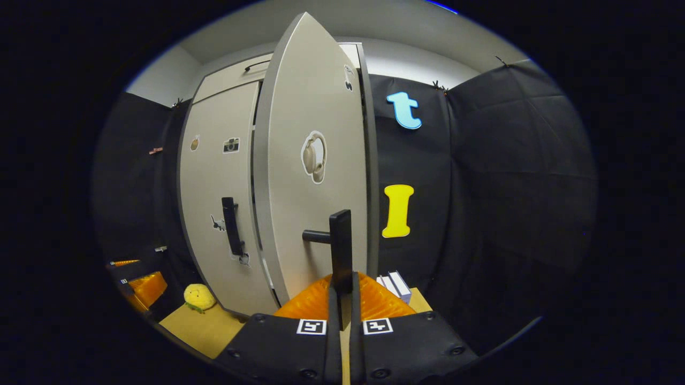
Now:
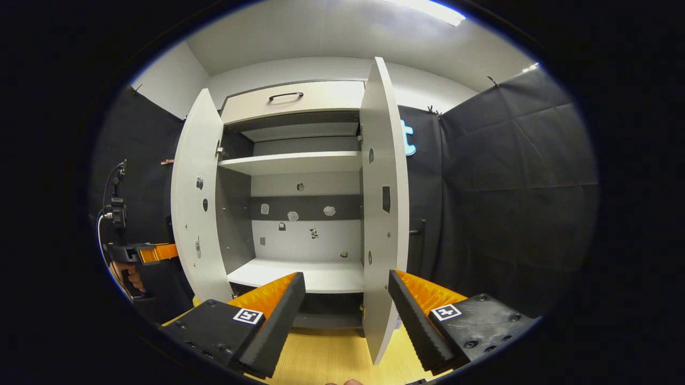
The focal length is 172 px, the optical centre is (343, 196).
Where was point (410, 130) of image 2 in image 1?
[414, 103]
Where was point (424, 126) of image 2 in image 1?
[429, 101]
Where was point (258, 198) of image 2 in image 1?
hidden
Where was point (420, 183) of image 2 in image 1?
[427, 161]
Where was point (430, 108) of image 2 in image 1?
[436, 83]
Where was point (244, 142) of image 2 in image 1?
hidden
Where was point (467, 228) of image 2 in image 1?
[478, 213]
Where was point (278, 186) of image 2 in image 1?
hidden
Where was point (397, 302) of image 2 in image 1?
on the gripper
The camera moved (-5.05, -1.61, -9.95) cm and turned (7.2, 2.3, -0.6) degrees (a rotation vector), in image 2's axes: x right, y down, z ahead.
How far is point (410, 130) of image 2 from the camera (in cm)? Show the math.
Match in image 1: (414, 103)
Lens distortion: too large to triangulate
Depth ≈ 101.5 cm
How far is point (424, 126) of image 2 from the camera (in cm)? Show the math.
Match in image 1: (429, 101)
Lens distortion: too large to triangulate
Depth ≈ 105.0 cm
